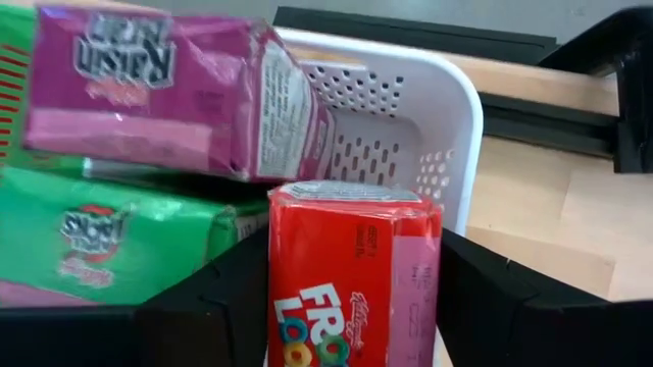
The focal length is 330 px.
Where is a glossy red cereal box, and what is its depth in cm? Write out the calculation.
Location: (352, 270)
Endpoints: (268, 273), (438, 275)
Size in the image = √((438 - 268)² + (275 - 273)²) = 170 px
Actual size ≈ 3.9 cm
Distance = focal length · actual size / size in the image = 330 · 3.9 / 170 = 7.6 cm
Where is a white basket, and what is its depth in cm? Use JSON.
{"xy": [428, 112], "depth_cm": 16.3}
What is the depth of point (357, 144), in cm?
19.4
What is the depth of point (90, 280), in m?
0.083
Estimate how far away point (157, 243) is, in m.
0.080
